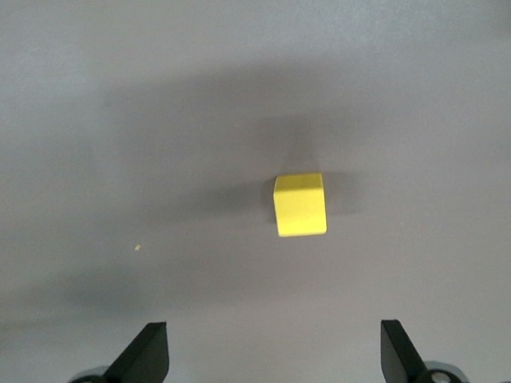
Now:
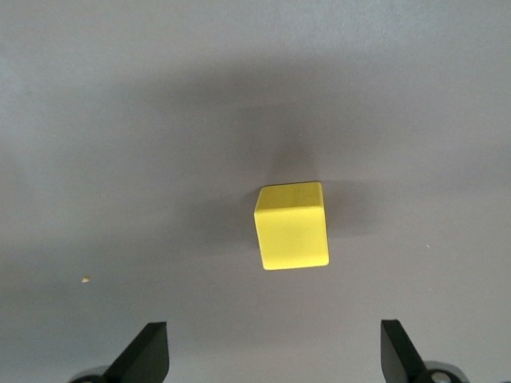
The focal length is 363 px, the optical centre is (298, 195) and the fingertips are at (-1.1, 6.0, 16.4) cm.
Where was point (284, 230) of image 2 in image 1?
[293, 205]
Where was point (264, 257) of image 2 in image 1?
[279, 227]
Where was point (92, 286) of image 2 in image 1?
[143, 252]
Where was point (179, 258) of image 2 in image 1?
[211, 228]
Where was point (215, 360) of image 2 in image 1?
[233, 310]
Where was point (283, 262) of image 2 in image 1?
[293, 231]
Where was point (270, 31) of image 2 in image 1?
[284, 38]
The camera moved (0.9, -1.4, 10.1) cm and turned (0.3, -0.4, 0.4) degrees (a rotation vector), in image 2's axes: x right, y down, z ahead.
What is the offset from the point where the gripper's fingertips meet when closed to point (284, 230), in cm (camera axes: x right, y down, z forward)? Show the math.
Match in image 1: (293, 205)
Lens distortion: small
Corrected for the turn = (293, 205) rotated by (-0.3, 0.4, -0.4) degrees = (296, 207)
Parallax in y = 207 - 230 = -23 px
Pixels from centre = 207 - 195 = 12 px
Depth = (focal length × move down - pixels from centre × move ahead) / parallax = (363 × (-1.4) - 12 × 10.1) / (-23) = (-508.2 - 121.2) / (-23) = -629.4 / (-23) = 27.4 cm
Right of the camera = (x - centre x) × depth / focal length = (284 - 298) × 27.4 / 363 = -1.1 cm
Down from the camera = (y - centre y) × depth / focal length = (230 - 195) × 27.4 / 363 = 2.6 cm
From the fingertips = (right, down, depth) - fingertips = (-1.1, 2.6, 27.4) - (-1.1, 6.0, 16.4) = (0.0, -3.4, 11.0) cm
Between the fingers? no
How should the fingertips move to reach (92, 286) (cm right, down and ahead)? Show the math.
Match in image 1: (143, 252)
Lens distortion: small
Corrected for the turn = (143, 252) rotated by (-0.3, 0.4, -0.4) degrees = (146, 255)
Parallax in x = 146 - 92 = 54 px
Pixels from centre = 146 - 298 = -152 px
Depth = (focal length × move right - pixels from centre × move ahead) / parallax = (363 × 0.9 - (-152) × 10.1) / 54 = (326.7 - (-1535.2)) / 54 = 1861.9 / 54 = 34.5 cm
Right of the camera ≈ -19.7 cm
Down from the camera ≈ 8.7 cm
From the fingertips = (right, down, depth) - fingertips = (-19.7, 8.7, 34.5) - (-1.1, 6.0, 16.4) = (-18.6, 2.7, 18.1) cm
Between the fingers? no
